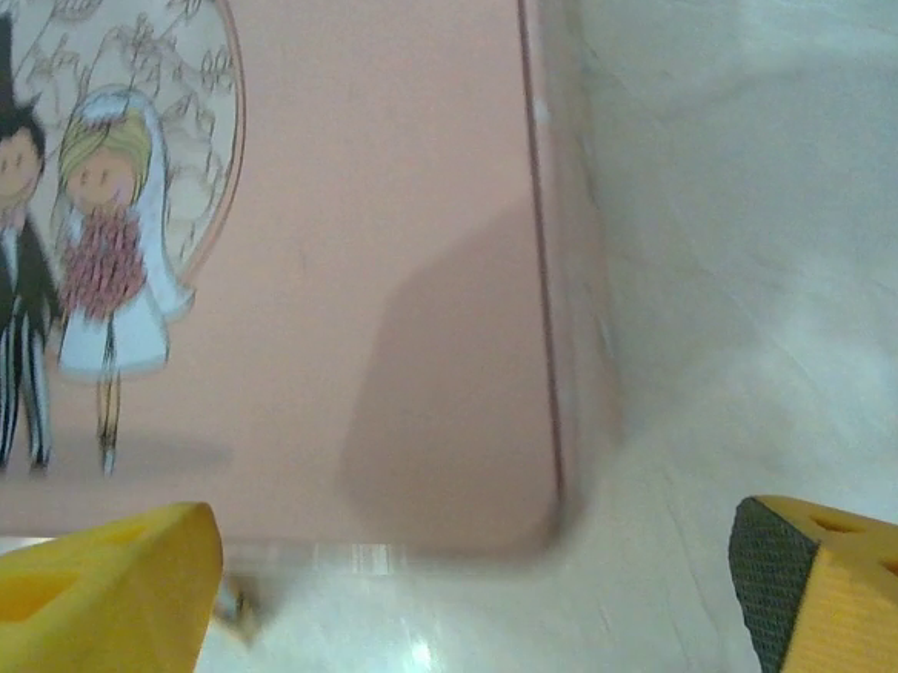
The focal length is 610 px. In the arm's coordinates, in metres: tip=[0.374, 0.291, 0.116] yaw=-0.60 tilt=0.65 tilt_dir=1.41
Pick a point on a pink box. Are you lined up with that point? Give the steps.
Pink box: at (331, 331)
Spot straight below the gripper: (499, 515)
Error right in the picture ≈ -0.034 m
Error up in the picture ≈ 0.034 m
Picture right, in the arm's axes = (cos(yaw), sin(yaw)) = (cos(-0.60), sin(-0.60)) = (0.825, -0.565)
Picture up, in the arm's axes = (-sin(yaw), cos(yaw)) = (0.565, 0.825)
Move = error right * picture right + error up * picture up = -0.034 * (0.825, -0.565) + 0.034 * (0.565, 0.825) = (-0.009, 0.047) m
Target = tip + move = (0.374, 0.291) + (-0.009, 0.047) = (0.365, 0.338) m
Distance to move = sqrt((-0.009)^2 + 0.047^2) = 0.048 m
Lined up (within 0.02 m)? 0.048 >= 0.02, so no
